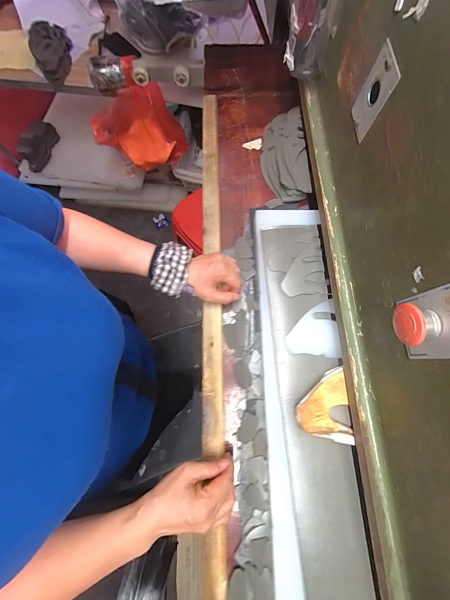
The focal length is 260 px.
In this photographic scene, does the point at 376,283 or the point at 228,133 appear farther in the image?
the point at 228,133

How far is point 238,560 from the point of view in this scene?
0.40 m

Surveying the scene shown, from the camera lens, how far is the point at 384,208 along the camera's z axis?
0.29m

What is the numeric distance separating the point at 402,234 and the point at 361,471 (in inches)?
11.63

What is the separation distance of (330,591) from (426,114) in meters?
0.55

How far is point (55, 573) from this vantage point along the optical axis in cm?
31.8

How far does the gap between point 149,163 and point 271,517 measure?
1.04 m

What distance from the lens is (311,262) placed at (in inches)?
17.54

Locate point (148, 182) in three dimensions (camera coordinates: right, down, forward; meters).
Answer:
(-0.383, -0.619, 1.317)

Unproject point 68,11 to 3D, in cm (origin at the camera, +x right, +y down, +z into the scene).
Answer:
(-54.7, -102.4, 85.2)

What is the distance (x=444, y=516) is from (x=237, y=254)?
1.370 ft

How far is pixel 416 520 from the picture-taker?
28.9 centimetres

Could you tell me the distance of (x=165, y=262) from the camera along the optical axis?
412mm

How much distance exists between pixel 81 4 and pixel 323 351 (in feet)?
4.53

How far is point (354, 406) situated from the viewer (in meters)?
0.37

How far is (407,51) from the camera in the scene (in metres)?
0.23

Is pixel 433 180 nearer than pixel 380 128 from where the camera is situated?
Yes

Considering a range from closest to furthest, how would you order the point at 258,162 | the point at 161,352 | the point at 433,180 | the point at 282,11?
1. the point at 433,180
2. the point at 258,162
3. the point at 282,11
4. the point at 161,352

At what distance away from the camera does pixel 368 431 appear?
34.6cm

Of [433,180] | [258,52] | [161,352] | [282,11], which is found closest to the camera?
[433,180]

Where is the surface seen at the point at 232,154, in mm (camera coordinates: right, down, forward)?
(18, -329, 552)

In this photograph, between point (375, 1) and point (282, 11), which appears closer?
point (375, 1)

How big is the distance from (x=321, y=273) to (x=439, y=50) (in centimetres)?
29.9
